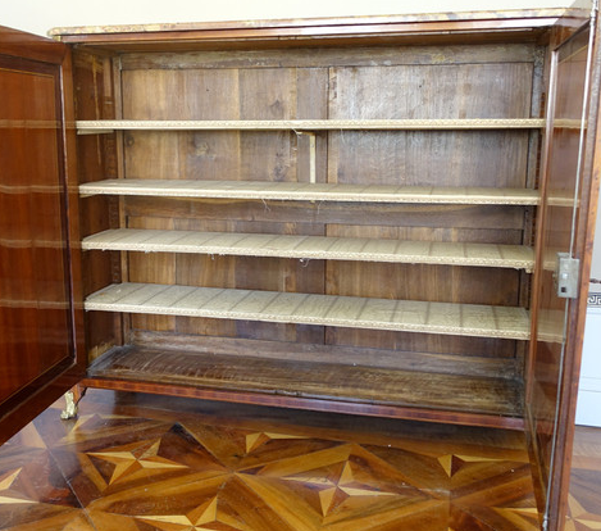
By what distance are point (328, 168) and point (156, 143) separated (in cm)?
59

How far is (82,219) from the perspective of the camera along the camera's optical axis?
2.10 metres

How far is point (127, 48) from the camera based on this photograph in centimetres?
209

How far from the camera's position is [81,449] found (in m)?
1.97

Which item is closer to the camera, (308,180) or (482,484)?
(482,484)

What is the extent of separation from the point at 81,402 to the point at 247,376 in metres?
0.62

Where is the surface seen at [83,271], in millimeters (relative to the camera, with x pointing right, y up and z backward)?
(-677, -18, -2119)

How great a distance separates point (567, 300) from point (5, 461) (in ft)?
5.01

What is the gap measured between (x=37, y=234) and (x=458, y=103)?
1260 mm

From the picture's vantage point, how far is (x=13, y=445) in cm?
199

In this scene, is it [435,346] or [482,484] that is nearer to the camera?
[482,484]

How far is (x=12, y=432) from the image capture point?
170 centimetres

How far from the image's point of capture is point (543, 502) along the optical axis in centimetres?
143

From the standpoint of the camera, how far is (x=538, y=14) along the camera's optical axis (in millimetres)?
1665

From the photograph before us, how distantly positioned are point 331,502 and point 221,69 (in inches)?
52.9

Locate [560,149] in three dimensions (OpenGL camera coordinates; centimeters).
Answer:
(56, 25, -149)

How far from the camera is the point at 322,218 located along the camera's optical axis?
221 centimetres

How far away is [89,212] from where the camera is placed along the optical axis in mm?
2149

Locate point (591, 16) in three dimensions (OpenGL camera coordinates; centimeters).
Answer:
(49, 42, -119)

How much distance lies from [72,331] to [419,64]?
1302mm

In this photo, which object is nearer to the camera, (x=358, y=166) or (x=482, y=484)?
(x=482, y=484)
